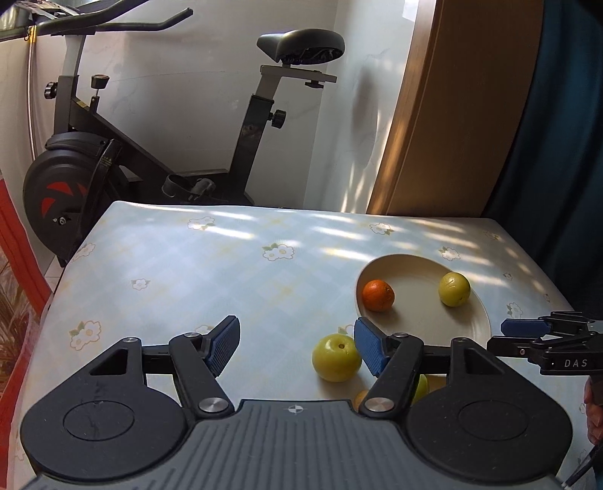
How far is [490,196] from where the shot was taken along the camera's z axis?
60.3cm

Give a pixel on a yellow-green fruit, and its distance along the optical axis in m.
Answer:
(454, 288), 0.330 m

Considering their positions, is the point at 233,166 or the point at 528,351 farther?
the point at 233,166

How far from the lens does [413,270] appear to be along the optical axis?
38.8 centimetres

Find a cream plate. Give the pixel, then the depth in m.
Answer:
(418, 302), 0.352 m

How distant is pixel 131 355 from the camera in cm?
7.7

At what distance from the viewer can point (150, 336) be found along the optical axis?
263mm

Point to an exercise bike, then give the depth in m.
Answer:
(139, 158), 0.673 m

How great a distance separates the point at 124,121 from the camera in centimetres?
82.3

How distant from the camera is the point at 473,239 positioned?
51.1 centimetres

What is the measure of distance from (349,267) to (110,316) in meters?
0.321

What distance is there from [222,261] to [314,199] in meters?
0.766

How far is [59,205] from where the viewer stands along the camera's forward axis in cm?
66.6

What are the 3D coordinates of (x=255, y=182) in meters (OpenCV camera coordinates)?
(-0.168, -0.294, 1.109)

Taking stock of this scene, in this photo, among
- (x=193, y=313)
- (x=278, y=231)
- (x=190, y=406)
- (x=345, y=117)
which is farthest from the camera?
(x=345, y=117)

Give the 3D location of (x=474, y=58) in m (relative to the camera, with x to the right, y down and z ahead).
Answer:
(0.333, -0.368, 0.351)

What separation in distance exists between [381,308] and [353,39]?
0.750m

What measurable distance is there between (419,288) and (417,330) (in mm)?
75

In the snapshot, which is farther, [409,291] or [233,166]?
[233,166]

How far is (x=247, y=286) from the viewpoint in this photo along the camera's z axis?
34.0cm
